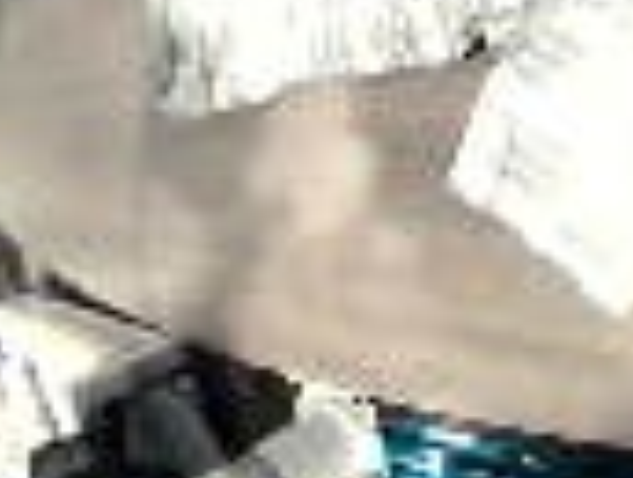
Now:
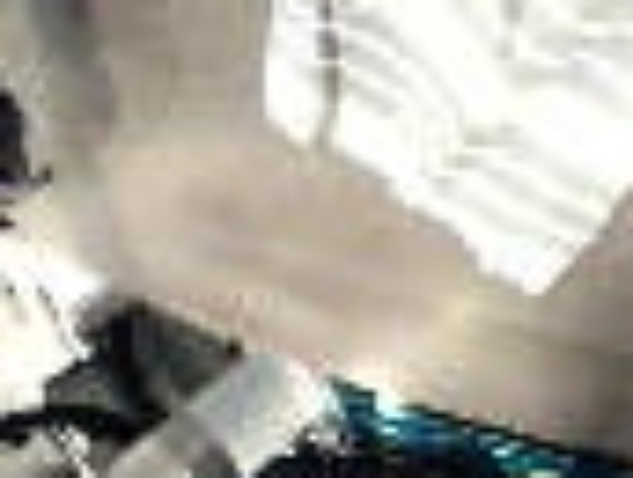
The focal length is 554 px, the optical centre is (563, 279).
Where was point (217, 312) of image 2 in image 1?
[330, 362]
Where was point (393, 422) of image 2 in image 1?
[432, 477]
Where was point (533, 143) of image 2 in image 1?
out of view
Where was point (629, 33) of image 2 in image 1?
out of view
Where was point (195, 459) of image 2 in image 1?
out of view
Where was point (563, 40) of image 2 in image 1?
out of view
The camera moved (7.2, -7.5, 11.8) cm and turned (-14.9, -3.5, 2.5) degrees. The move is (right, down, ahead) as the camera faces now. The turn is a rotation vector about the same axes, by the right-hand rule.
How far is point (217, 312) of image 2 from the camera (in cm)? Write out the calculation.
Match in image 1: (330, 362)
Lens distortion: too large to triangulate
Estimated depth ≈ 39.1 cm
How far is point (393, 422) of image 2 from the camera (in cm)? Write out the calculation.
Match in image 1: (432, 477)
Lens distortion: too large to triangulate
Estimated depth ≈ 52.5 cm
